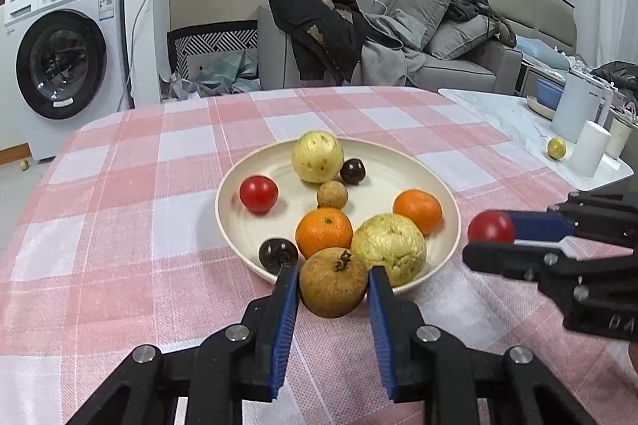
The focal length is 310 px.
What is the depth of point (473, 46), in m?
1.49
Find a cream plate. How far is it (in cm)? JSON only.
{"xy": [393, 171], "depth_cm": 31.1}
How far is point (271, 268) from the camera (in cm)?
19.6
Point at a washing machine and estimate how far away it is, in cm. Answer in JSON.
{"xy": [84, 87], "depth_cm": 90.4}
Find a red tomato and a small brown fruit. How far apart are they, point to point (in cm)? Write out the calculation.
Red tomato: pixel (258, 189), depth ≈ 24.1 cm
Small brown fruit: pixel (334, 276), depth ≈ 10.7 cm
Gap across the image ≈ 6.7 cm
Depth gap = 24.1 − 10.7 = 13.4 cm
Distance = √(gap across the image² + depth gap²) = √(6.7² + 13.4²) = 15.0 cm
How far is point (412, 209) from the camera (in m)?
0.23
